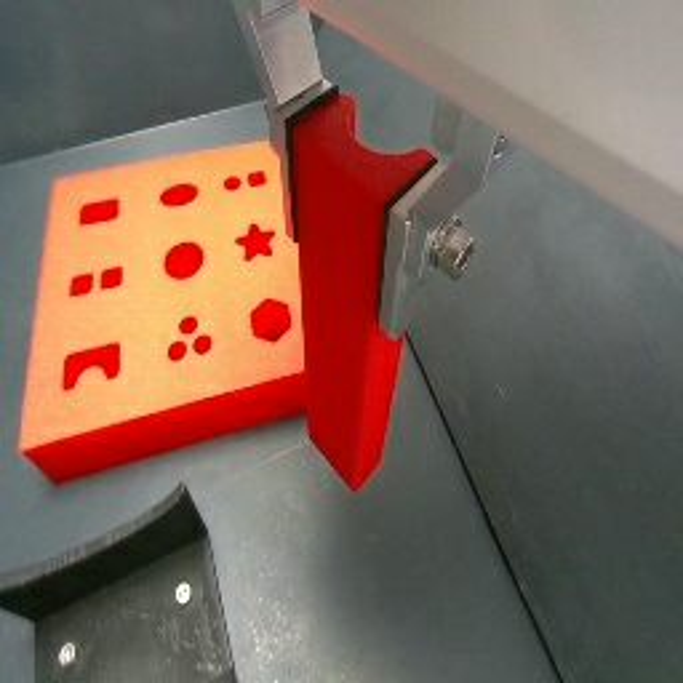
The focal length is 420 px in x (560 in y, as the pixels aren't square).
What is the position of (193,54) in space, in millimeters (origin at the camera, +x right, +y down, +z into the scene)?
(-175, -268, 514)

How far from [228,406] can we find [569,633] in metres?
0.272

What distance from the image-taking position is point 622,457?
0.271 meters

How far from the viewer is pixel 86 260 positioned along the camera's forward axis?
0.369 metres

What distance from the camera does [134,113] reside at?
0.525 m

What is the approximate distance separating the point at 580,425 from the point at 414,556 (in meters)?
0.139

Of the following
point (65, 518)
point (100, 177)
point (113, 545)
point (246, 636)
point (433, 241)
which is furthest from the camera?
point (100, 177)

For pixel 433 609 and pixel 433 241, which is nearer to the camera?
pixel 433 241

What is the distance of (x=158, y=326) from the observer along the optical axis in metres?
0.340

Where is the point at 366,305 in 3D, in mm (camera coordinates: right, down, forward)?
(12, -9, 146)

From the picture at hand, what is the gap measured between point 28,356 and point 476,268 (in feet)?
1.350

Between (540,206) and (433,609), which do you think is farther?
(540,206)

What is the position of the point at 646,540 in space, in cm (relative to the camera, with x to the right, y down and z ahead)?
(19.6, 9.3, 25.7)

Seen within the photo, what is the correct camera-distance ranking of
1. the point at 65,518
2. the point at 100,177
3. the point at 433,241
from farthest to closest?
1. the point at 100,177
2. the point at 65,518
3. the point at 433,241

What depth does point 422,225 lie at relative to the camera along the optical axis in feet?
0.369

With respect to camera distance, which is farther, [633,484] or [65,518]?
[65,518]

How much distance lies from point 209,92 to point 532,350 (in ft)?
1.522

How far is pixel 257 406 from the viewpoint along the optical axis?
1.124 ft

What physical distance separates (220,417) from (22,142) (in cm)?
39.4

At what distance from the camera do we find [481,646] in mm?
293

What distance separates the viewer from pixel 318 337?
184mm

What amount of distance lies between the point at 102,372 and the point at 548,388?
1.110 ft

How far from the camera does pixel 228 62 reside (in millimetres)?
534
